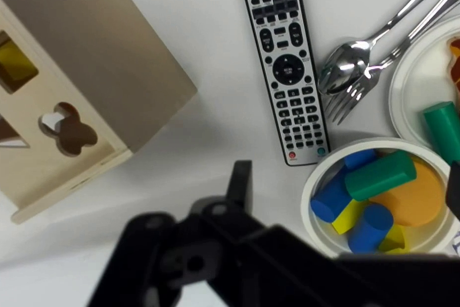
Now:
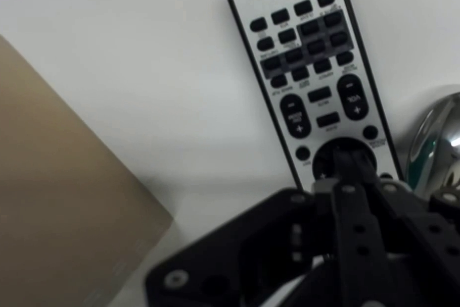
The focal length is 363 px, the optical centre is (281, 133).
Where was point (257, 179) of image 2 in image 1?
[244, 72]
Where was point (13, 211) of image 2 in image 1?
[134, 65]
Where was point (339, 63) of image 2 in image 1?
[290, 16]
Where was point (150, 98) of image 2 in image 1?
[191, 19]
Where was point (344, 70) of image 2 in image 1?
[293, 20]
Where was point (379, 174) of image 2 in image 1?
[304, 76]
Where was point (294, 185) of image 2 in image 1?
[262, 76]
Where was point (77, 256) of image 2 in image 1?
[158, 91]
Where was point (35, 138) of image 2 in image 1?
[135, 33]
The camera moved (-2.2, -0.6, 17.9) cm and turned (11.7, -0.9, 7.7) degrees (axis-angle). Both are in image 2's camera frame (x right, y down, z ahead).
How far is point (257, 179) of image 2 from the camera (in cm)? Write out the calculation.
In image 1: (244, 72)
Lens distortion: small
With the camera's turn undone = (244, 72) rotated by (-11.7, 0.9, -7.7) degrees = (247, 152)
Parallax in y = 152 - 179 = -27 px
Pixels from centre = 152 - 133 = 19 px
Depth = (focal length × move down - pixels from centre × move ahead) / parallax = (363 × (-0.6) - 19 × 17.9) / (-27) = (-217.8 - 340.1) / (-27) = -557.9 / (-27) = 20.7 cm
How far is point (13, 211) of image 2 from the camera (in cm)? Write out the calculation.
In image 1: (134, 65)
Lens distortion: small
With the camera's turn undone = (134, 65) rotated by (-11.7, 0.9, -7.7) degrees = (140, 159)
Parallax in x = 140 - 13 = 127 px
Pixels from centre = 140 - 281 = -141 px
Depth = (focal length × move right - pixels from centre × move ahead) / parallax = (363 × (-2.2) - (-141) × 17.9) / 127 = (-798.6 - (-2523.9)) / 127 = 1725.3 / 127 = 13.6 cm
